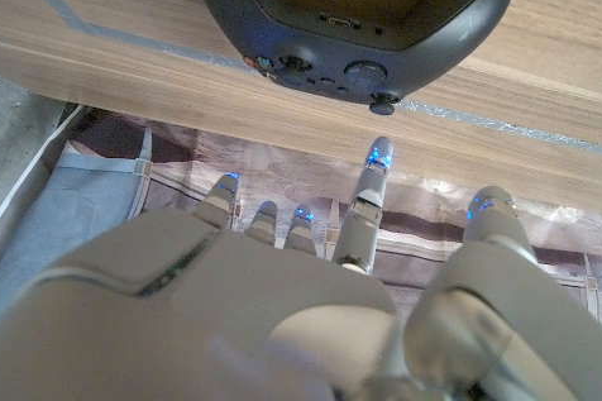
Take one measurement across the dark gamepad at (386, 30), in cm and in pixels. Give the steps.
Physical size ≈ 13.4 cm
Opposite edges: (223, 30), (491, 30)
Apparent size = 491 − 223 = 268 px
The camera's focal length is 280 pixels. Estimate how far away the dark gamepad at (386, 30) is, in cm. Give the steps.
Distance = focal length × physical size / apparent size = 280 × 13.4 / 268 = 14.0 cm
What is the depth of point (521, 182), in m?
0.482
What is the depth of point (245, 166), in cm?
53.2
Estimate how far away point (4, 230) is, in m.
0.403
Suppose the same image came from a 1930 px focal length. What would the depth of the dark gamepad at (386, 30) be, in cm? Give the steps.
Distance = focal length × physical size / apparent size = 1930 × 13.4 / 268 = 96.5 cm
